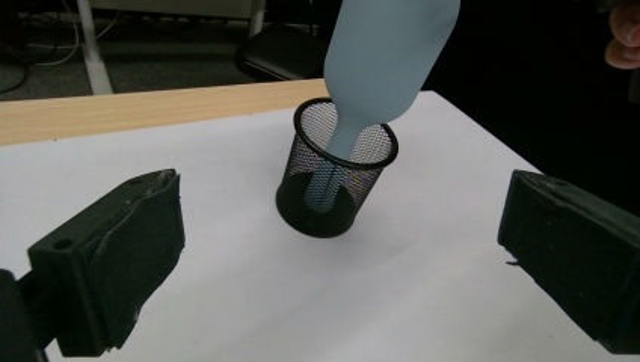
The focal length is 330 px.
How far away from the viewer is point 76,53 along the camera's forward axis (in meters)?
1.461

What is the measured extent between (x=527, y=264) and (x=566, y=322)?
326 mm

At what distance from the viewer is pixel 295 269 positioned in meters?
0.279

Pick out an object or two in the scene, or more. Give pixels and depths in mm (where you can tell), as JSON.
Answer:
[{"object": "mesh cup", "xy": [335, 181]}, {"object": "hairbrush", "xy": [385, 52], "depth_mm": 210}]

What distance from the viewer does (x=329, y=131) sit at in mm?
317

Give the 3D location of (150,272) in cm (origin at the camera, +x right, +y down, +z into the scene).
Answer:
(-3.9, 2.1, 7.5)

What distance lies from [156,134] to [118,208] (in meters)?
0.312

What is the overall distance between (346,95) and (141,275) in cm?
19.4

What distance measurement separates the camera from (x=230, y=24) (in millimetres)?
2132

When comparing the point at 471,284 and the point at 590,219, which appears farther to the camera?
the point at 471,284

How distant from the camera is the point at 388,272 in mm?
303

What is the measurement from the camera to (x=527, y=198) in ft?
0.273

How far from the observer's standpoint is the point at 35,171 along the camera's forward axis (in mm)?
275

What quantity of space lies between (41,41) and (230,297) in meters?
1.822

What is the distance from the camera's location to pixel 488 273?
1.109ft

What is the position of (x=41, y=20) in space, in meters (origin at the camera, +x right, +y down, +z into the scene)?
(-1.323, -0.766, 1.547)

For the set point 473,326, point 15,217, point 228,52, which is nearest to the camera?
point 15,217

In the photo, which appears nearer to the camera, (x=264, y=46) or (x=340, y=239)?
(x=340, y=239)
